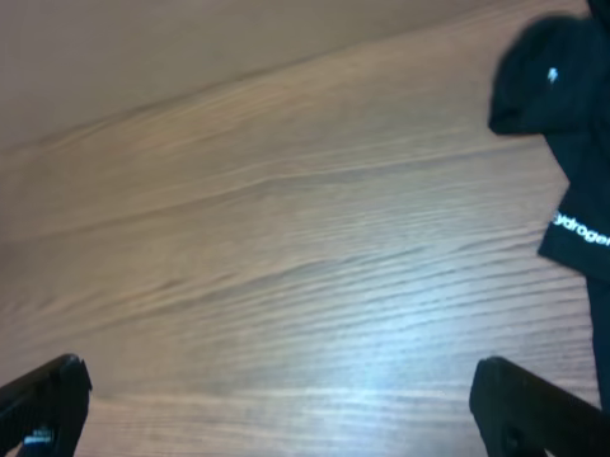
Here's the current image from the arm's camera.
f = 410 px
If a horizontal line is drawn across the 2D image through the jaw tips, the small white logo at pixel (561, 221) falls above it.
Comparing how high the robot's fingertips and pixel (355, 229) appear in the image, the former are lower.
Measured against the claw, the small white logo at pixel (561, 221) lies right.
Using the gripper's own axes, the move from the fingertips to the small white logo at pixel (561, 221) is 23.4 cm right, 6.7 cm down and 24.4 cm forward.
